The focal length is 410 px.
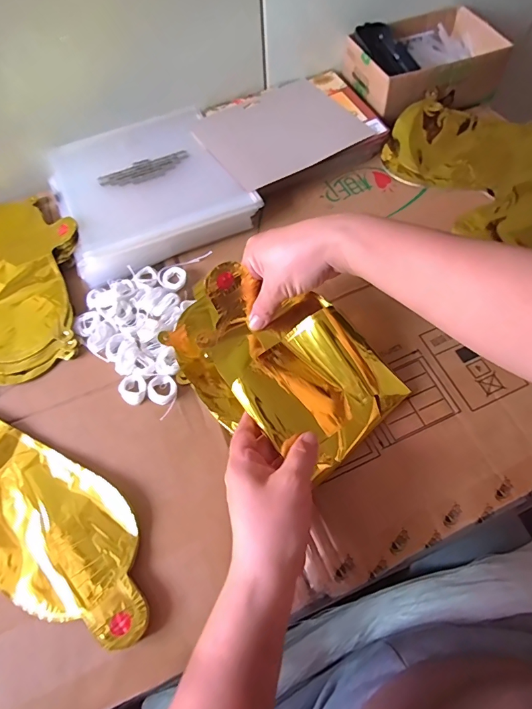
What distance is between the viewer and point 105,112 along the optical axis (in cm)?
58.5

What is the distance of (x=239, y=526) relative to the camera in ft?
0.928

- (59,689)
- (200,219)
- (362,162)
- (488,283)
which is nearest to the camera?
(488,283)

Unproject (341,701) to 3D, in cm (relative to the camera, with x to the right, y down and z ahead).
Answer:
(7.2, 33.2, 39.7)

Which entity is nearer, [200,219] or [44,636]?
[44,636]

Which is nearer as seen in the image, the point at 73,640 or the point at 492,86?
the point at 73,640

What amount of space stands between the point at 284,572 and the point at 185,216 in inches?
15.33

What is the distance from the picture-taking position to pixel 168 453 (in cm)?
38.4

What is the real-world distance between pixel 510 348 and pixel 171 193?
0.410 meters

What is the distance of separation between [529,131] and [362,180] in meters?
0.246

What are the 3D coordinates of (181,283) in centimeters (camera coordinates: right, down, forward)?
(-9.5, -8.0, 46.8)

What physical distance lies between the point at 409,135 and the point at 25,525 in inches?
24.58

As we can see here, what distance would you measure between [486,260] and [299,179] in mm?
328

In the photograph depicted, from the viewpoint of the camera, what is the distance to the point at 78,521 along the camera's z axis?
1.167 feet

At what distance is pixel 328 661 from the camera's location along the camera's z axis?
0.475 meters

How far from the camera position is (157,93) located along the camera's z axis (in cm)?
58.5

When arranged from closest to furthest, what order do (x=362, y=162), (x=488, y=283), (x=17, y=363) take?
1. (x=488, y=283)
2. (x=17, y=363)
3. (x=362, y=162)

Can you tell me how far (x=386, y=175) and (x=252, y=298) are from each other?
298 millimetres

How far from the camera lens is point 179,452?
383 mm

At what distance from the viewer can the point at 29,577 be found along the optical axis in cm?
33.7

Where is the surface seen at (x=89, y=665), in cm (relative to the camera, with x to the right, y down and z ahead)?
(-13.6, 23.9, 31.8)

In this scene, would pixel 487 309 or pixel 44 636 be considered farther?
pixel 44 636

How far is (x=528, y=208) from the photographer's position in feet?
1.656
